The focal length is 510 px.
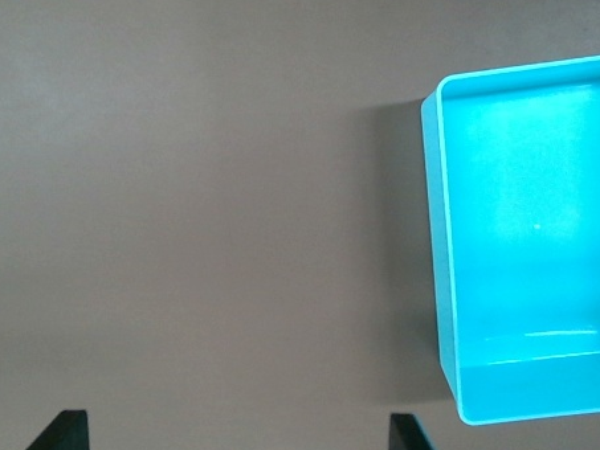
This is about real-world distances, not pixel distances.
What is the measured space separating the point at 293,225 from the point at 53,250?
26.6 centimetres

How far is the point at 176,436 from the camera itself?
58.0cm

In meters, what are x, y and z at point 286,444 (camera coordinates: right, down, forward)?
(-0.016, 0.253, 0.582)

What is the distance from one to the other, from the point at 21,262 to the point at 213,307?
0.220m

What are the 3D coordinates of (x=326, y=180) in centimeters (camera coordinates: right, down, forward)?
(2.7, -4.6, 54.4)

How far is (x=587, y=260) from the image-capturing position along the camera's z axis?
55.5 centimetres

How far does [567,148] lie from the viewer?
1.773 ft

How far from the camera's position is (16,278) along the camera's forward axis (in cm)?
55.5

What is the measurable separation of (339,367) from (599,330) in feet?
0.933

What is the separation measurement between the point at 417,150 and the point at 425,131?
0.082 ft

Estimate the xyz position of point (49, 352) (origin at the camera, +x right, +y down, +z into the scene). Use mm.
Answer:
(-286, 146, 566)

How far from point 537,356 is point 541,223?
0.149 metres

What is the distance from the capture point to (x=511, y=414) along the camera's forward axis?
1.551 ft

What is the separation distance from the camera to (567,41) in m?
0.527

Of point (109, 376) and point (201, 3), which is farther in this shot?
point (109, 376)

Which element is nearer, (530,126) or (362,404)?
(530,126)

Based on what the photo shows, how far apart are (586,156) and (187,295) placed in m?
0.445

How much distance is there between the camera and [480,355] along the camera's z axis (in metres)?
0.570

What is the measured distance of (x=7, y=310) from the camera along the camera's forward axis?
0.560 meters

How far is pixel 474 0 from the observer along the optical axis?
0.521 m
